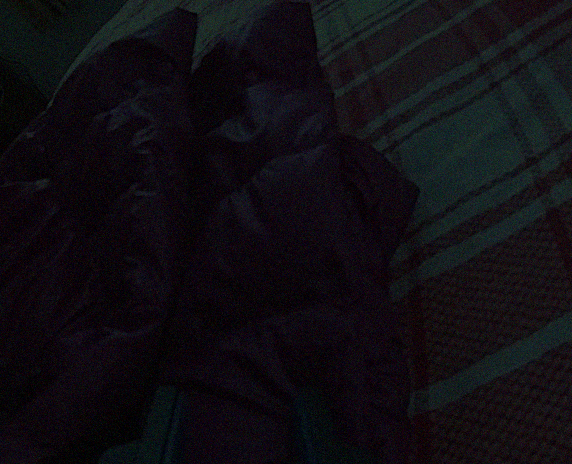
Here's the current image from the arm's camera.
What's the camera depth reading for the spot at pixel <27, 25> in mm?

2012 millimetres

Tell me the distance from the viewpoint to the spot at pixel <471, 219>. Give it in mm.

161 millimetres

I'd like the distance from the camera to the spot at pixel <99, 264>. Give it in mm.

147 millimetres

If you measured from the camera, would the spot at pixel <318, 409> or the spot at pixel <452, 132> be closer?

the spot at pixel <318, 409>

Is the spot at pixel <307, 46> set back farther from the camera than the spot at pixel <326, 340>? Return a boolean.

true

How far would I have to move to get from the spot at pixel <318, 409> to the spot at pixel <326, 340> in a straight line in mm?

19 millimetres

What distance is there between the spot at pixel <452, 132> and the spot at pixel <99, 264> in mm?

131 millimetres

